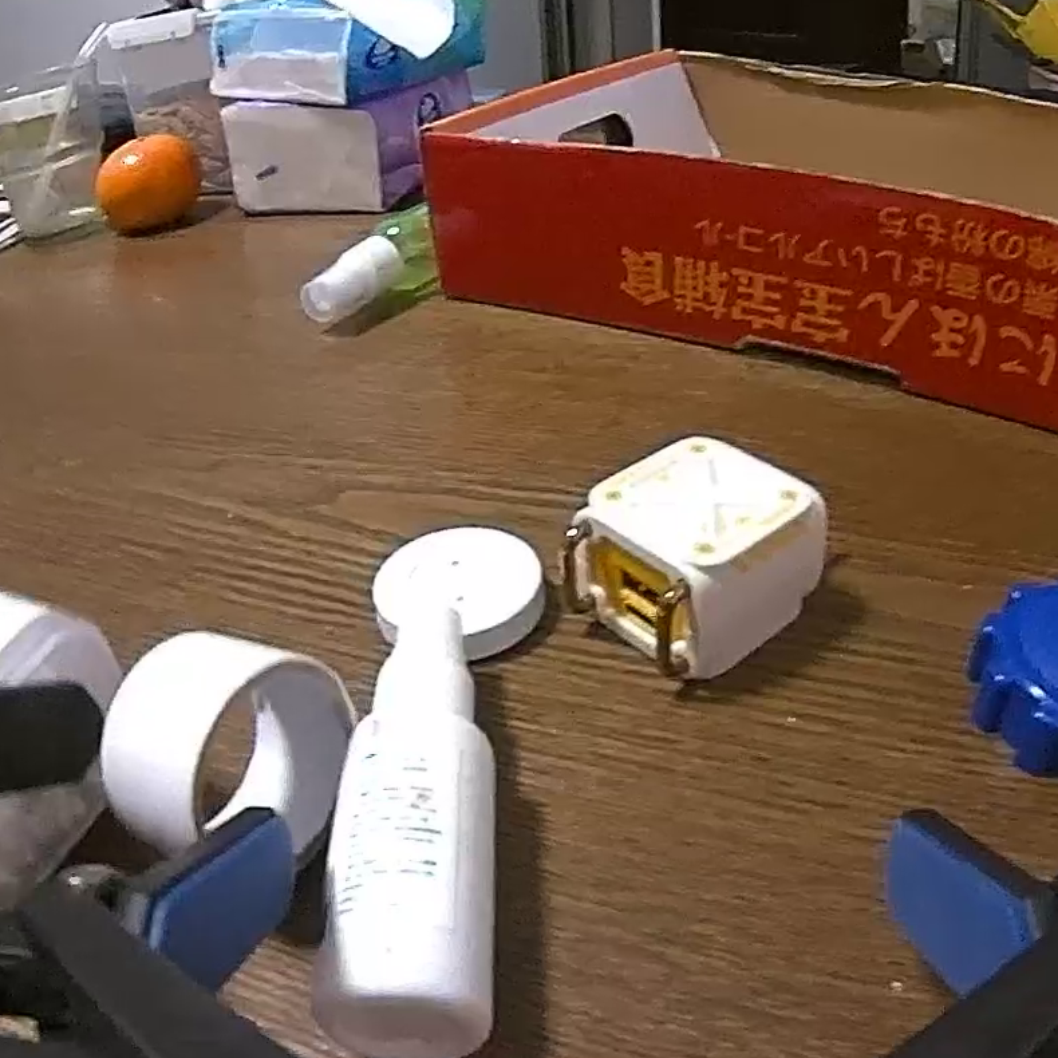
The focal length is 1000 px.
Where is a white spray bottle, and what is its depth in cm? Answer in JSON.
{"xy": [406, 864], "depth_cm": 15.3}
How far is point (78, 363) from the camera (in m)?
0.38
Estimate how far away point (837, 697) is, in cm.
21.3
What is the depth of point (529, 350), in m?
0.35
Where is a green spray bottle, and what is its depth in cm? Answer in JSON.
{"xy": [364, 273], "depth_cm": 37.1}
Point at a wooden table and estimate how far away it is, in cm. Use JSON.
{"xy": [123, 447], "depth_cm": 31.6}
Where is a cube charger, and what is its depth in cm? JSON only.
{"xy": [699, 555], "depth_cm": 20.1}
